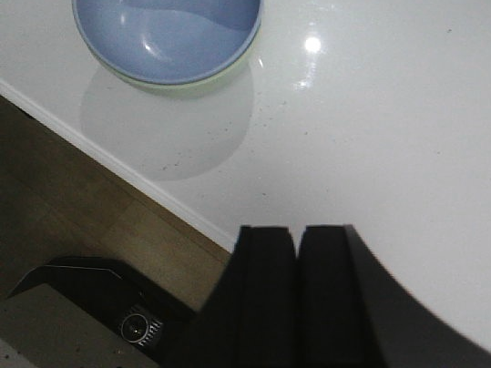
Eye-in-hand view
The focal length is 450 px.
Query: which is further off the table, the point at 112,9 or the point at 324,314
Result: The point at 324,314.
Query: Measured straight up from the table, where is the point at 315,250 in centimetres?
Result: 23.9 centimetres.
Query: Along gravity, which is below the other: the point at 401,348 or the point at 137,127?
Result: The point at 137,127.
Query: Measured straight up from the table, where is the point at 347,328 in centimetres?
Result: 25.6 centimetres.
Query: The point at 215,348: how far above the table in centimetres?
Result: 26.2 centimetres.
